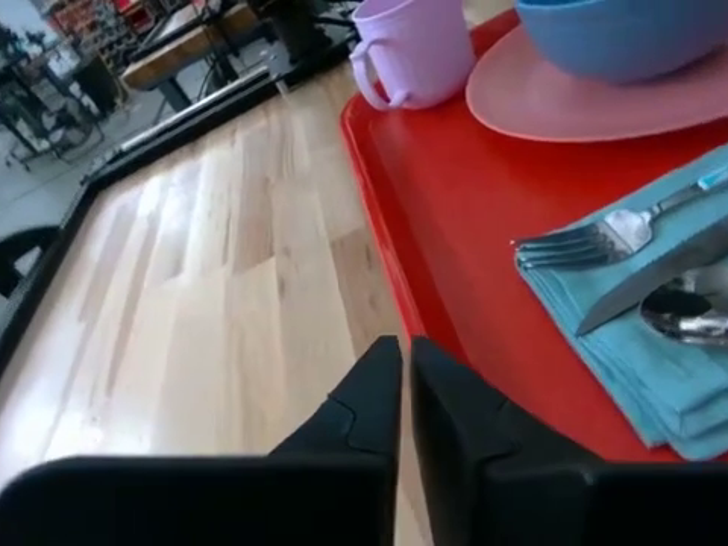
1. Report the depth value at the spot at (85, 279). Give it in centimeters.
50.4 cm or so.
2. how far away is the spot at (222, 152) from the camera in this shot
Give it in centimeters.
About 59.8 cm from the camera.
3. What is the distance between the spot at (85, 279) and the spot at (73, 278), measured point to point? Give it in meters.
Best guess: 0.029 m.
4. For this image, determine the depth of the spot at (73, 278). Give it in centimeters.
Close to 52.1 cm.
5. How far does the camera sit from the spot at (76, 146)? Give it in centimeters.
Roughly 465.8 cm from the viewpoint.
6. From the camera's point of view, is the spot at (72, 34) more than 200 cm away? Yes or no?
yes
